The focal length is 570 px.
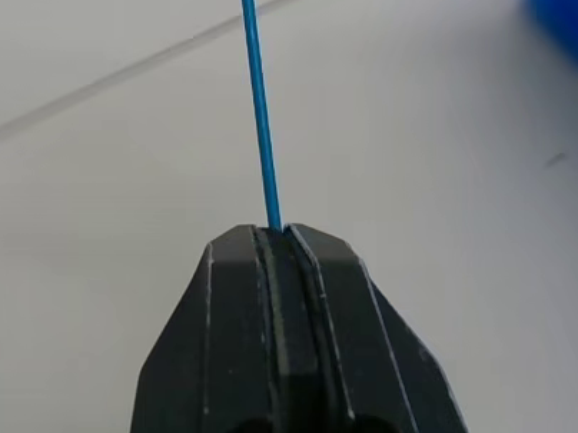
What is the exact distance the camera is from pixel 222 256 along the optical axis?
7.1 centimetres

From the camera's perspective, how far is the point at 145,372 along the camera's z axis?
0.060 meters

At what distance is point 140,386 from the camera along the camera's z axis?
0.192 ft

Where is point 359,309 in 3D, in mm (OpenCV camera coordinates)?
(8, 11, 66)

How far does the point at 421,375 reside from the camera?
6.0 centimetres

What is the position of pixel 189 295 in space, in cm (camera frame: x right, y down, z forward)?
(-1.2, 0.9, 6.7)

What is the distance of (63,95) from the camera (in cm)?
18.2

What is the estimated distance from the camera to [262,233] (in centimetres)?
7.8

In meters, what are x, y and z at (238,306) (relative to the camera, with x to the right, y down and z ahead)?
(-0.006, 0.010, 0.065)

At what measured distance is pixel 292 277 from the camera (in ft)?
0.234

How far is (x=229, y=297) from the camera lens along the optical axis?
2.57 inches

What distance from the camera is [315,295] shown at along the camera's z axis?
67 mm
